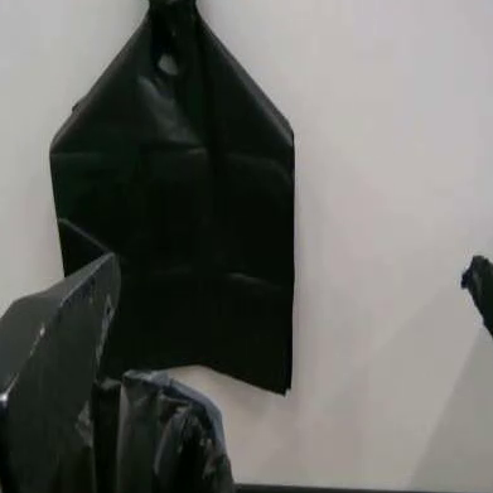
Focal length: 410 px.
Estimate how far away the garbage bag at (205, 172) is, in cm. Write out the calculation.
Physical span ≈ 29.2 cm
Opposite edges: (52, 171), (292, 174)
Span in the image = √((292 - 52)² + (174 - 171)²) = 240 px
Distance = focal length × physical span / span in the image = 410 × 29.2 / 240 = 49.9 cm
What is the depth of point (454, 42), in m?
0.48
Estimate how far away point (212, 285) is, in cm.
54.2
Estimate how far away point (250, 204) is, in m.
0.50
